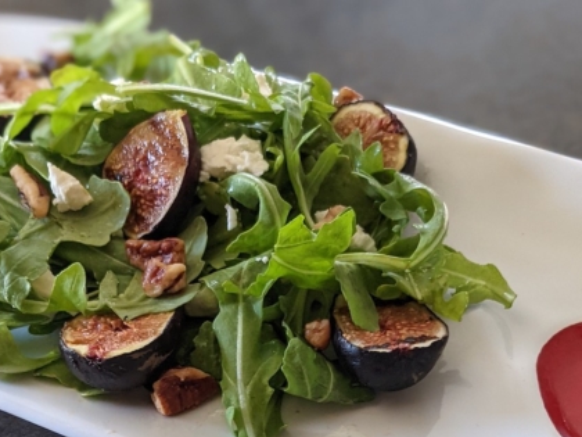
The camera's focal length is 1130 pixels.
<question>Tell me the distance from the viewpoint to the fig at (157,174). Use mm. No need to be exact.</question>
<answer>360 millimeters.</answer>
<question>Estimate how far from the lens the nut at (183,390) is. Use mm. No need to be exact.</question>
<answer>323 millimeters.</answer>
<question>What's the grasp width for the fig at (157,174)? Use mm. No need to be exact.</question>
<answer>30 millimeters.</answer>
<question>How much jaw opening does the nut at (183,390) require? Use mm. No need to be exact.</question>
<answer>12 millimeters.</answer>
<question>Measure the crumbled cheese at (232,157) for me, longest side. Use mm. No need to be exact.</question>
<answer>19 millimeters.</answer>
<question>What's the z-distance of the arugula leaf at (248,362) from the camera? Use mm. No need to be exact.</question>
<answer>324 millimeters.</answer>
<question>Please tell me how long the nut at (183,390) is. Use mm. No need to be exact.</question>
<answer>19 millimeters.</answer>
